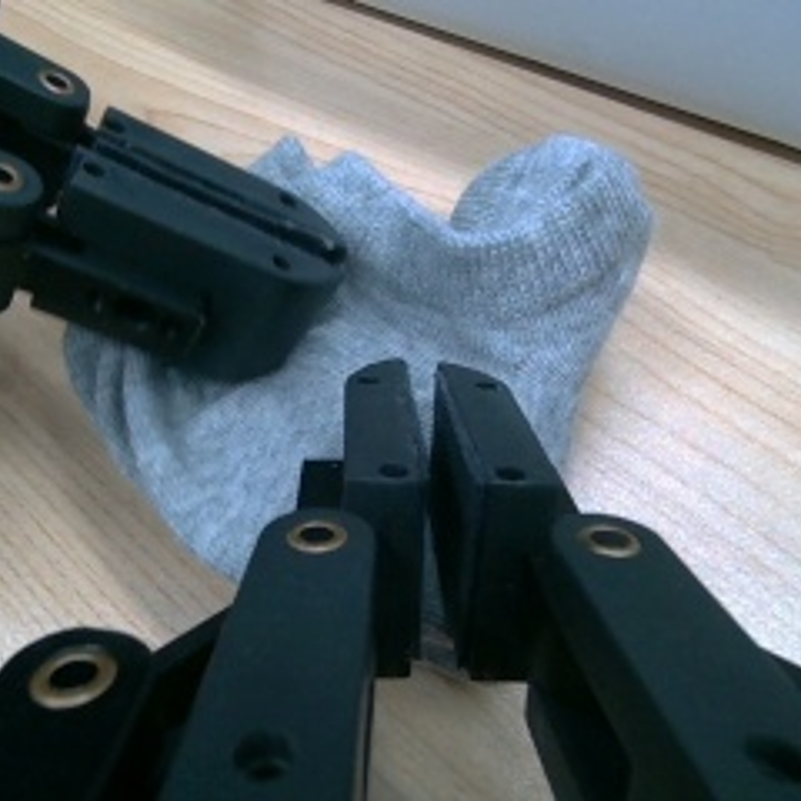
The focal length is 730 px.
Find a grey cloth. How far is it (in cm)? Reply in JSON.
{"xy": [485, 292], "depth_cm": 9.7}
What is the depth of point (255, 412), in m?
0.102
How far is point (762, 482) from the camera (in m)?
0.118
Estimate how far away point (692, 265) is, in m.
0.145
